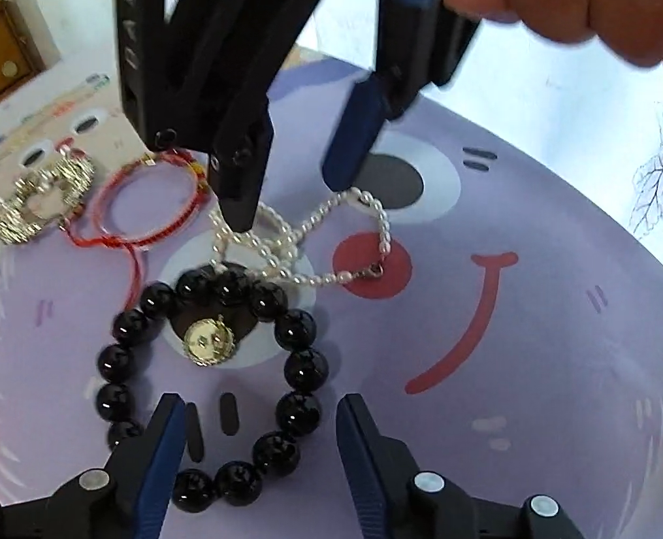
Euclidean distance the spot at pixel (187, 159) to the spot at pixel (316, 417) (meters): 0.149
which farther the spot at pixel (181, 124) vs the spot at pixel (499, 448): spot at pixel (499, 448)
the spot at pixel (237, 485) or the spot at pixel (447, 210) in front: spot at pixel (237, 485)
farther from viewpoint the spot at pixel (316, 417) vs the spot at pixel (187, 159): spot at pixel (187, 159)
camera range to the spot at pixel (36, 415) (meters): 0.125
